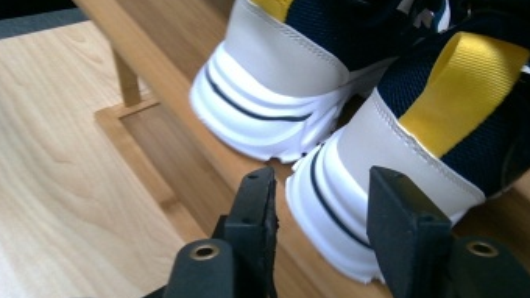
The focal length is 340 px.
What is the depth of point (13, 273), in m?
0.297
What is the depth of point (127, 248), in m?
0.331
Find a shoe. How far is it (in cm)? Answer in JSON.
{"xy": [465, 114], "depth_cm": 13.4}
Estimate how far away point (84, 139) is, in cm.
38.6
